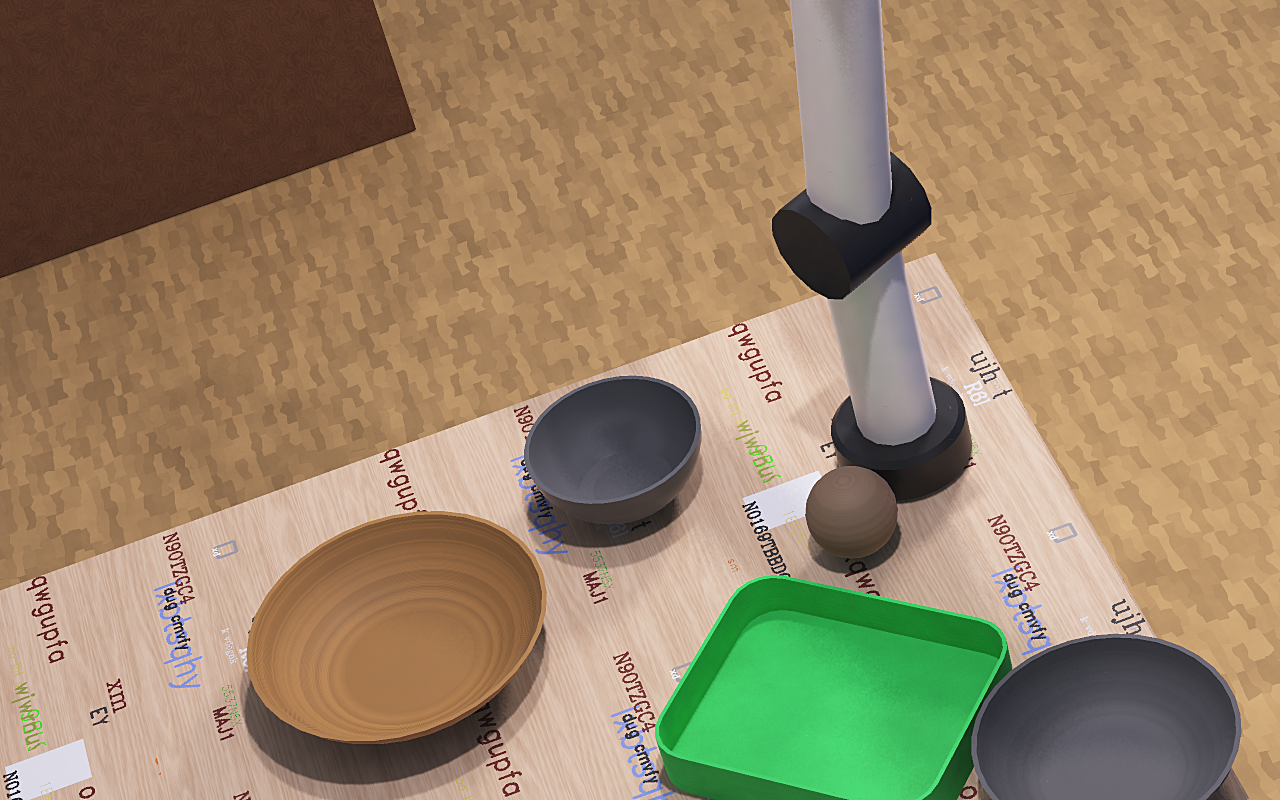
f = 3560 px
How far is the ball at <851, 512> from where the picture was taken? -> The depth is 2.16 m.
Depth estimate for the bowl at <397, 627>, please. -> Estimated at 2.24 m.
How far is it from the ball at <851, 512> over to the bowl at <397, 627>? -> Roughly 0.30 m in a straight line.
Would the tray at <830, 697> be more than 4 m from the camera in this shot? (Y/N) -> N.
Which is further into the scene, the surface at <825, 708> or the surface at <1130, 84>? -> The surface at <1130, 84> is deeper.
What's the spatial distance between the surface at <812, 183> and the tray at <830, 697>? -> ~0.31 m
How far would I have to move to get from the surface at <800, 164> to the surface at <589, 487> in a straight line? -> Roughly 1.53 m.
